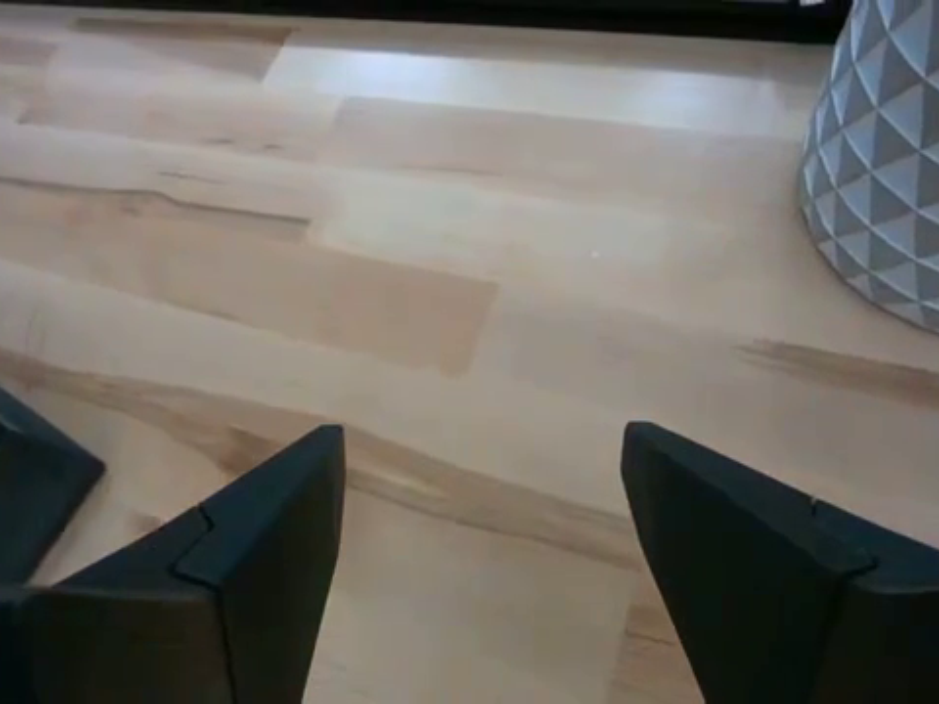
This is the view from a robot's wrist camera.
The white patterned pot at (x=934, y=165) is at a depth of 163 mm.
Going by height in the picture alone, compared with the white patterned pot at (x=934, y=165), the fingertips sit lower.
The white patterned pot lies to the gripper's right.
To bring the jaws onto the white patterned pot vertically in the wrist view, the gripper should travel 43 mm up.
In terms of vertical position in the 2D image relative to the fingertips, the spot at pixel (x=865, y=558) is further down.
